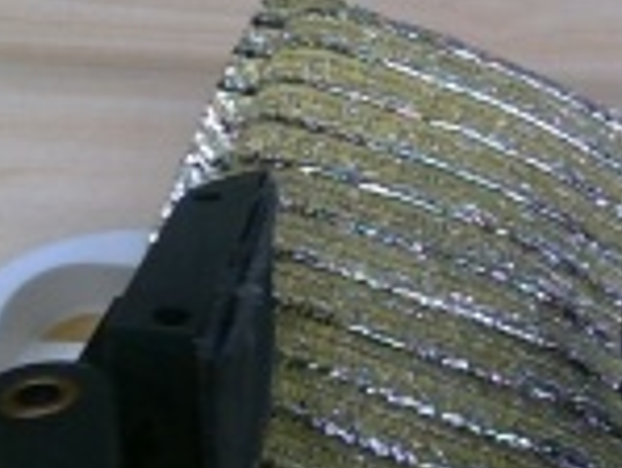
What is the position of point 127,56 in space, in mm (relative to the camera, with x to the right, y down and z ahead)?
(-37, -36, 186)

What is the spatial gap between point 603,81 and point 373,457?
12.1 centimetres

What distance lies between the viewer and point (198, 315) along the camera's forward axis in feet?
0.239

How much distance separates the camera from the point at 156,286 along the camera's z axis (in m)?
0.077

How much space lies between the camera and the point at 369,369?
10.4 centimetres

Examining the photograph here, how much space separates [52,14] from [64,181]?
0.042 metres

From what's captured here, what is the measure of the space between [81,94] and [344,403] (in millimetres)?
104

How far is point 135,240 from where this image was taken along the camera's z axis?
123mm

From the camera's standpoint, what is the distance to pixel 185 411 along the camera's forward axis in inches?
2.78

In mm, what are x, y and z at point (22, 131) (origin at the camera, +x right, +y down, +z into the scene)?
(-54, -19, 175)

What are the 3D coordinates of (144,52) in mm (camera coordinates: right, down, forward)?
(-34, -37, 187)

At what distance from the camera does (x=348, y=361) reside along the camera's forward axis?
0.102 metres

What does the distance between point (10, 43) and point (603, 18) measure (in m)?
0.130

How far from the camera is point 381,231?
0.123m

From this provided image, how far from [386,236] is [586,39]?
10.3 centimetres

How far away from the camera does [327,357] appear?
0.334ft

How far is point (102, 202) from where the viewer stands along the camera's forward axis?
168 millimetres
